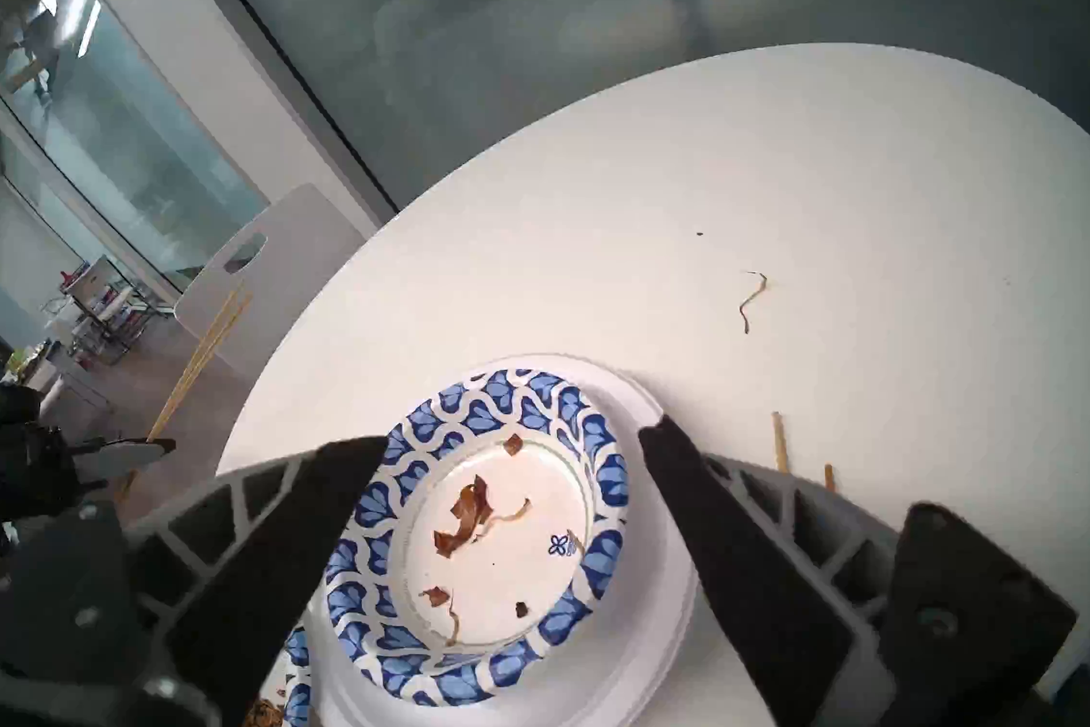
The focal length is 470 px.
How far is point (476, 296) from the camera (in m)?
0.483
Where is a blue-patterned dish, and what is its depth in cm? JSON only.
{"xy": [573, 470], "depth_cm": 26.7}
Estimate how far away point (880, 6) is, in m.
0.525
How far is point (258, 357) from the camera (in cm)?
102.9
